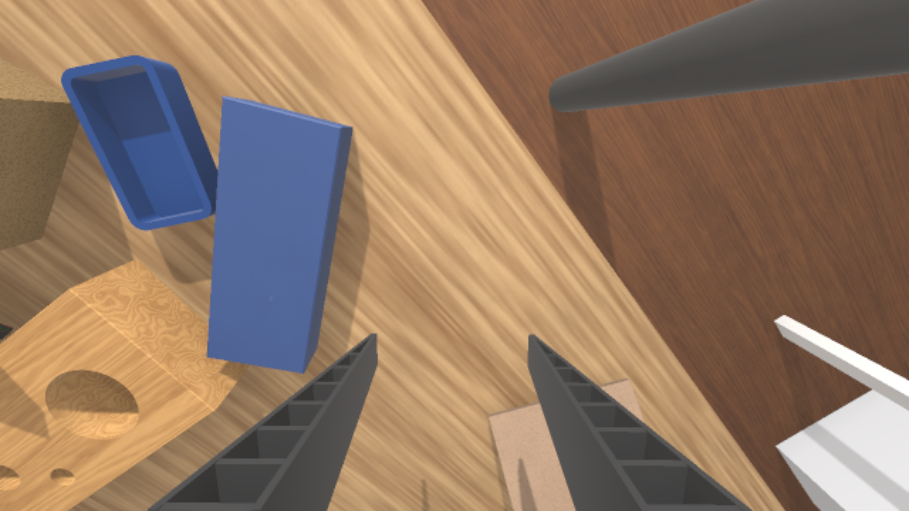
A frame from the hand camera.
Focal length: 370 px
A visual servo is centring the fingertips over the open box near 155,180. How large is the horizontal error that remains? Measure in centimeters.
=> 17
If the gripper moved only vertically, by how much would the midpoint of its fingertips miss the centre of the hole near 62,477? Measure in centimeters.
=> 24
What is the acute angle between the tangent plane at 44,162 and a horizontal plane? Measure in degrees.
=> 90
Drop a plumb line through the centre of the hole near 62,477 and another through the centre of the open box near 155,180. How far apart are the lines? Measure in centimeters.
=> 19
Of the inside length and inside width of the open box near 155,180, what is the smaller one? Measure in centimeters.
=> 4
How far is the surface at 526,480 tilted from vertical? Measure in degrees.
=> 60
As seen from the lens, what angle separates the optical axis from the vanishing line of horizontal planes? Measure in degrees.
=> 71
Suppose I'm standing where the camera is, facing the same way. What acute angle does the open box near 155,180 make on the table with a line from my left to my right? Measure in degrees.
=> 79
